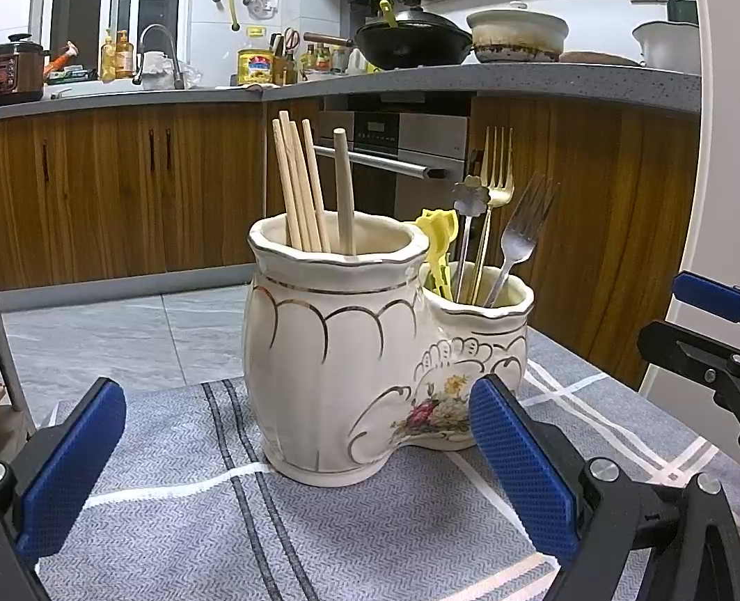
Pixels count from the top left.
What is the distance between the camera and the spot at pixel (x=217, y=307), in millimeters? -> Approximately 1503 mm
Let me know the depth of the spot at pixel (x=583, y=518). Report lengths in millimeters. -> Approximately 62 mm
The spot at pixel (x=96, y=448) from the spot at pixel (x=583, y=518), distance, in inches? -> Approximately 4.1 in
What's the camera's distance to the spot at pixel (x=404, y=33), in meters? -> Approximately 0.989 m
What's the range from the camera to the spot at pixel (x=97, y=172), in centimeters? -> Approximately 121.5 cm
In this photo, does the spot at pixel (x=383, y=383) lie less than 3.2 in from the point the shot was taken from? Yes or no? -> No
